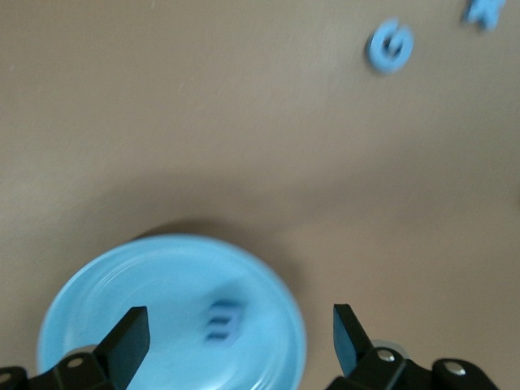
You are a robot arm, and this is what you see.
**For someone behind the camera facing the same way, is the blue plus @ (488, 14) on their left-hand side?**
No

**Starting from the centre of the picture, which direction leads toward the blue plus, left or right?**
Right

